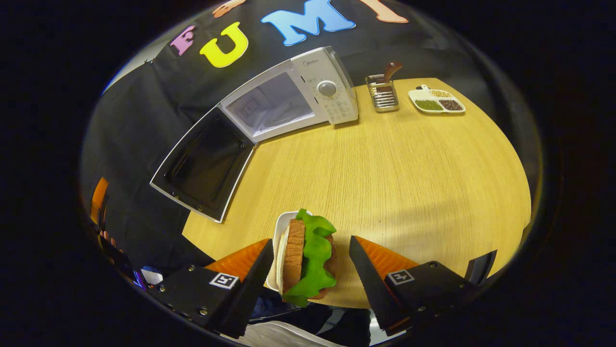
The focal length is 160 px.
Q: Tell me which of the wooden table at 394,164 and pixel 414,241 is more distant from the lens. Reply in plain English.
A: That's the wooden table at 394,164.
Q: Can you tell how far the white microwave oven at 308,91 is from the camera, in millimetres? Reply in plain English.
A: 340 millimetres, roughly.
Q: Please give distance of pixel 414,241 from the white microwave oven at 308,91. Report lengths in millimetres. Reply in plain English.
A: 425 millimetres or so.
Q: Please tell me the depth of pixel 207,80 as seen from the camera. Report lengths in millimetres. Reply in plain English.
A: That's 575 millimetres.
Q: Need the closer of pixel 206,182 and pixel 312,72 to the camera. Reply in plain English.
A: The nearer one is pixel 312,72.
